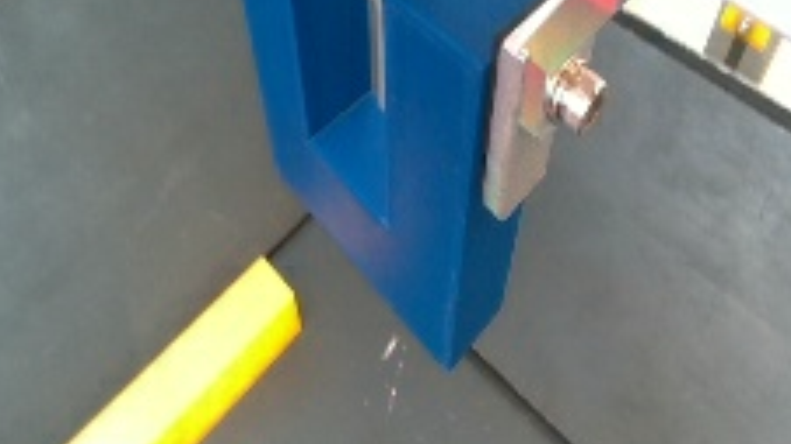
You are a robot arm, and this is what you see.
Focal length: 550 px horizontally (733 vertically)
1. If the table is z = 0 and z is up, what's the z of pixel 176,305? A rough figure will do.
0.02 m
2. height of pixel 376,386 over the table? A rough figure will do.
0.00 m
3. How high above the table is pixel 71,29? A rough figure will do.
0.14 m
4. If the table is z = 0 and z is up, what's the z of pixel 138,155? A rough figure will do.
0.08 m
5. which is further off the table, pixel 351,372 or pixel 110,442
pixel 110,442
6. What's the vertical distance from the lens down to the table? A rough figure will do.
0.37 m
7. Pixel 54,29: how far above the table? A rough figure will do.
0.15 m
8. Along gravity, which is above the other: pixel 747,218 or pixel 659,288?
pixel 747,218
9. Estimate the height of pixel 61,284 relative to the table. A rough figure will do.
0.06 m
